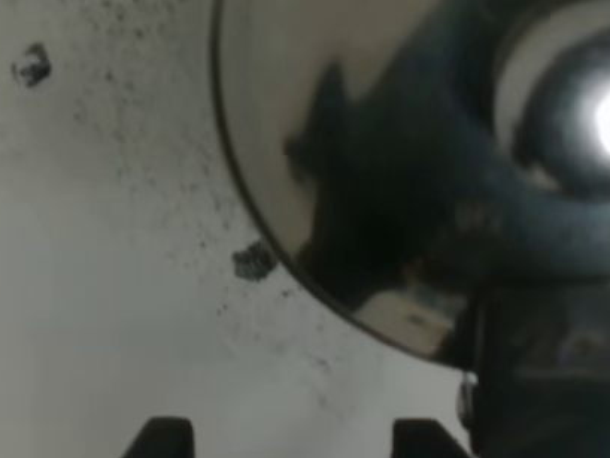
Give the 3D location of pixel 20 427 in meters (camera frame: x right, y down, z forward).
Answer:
(-0.062, 0.043, 0.197)

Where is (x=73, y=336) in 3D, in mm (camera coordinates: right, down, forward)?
(-49, 23, 191)

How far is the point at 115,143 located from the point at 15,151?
2.1 centimetres

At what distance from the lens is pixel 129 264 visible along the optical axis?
18.6 centimetres

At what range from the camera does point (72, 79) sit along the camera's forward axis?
179mm

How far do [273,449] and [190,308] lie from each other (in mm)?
35

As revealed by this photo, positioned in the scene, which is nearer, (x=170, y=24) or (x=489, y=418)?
(x=489, y=418)

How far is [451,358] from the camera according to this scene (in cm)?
12.9

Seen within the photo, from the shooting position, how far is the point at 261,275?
184 millimetres

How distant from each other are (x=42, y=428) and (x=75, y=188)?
5.5 centimetres

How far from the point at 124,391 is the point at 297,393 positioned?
0.037 metres

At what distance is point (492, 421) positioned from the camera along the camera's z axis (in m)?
0.118

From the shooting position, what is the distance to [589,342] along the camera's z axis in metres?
0.118

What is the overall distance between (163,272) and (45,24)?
54 millimetres

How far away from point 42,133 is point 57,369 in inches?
1.99

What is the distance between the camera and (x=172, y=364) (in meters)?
0.190

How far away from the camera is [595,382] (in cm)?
11.7

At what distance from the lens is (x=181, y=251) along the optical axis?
0.185 m

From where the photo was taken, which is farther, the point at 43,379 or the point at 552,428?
the point at 43,379

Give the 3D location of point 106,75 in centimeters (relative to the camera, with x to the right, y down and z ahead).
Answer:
(-3.9, -3.0, 17.8)

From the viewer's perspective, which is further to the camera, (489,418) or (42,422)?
(42,422)
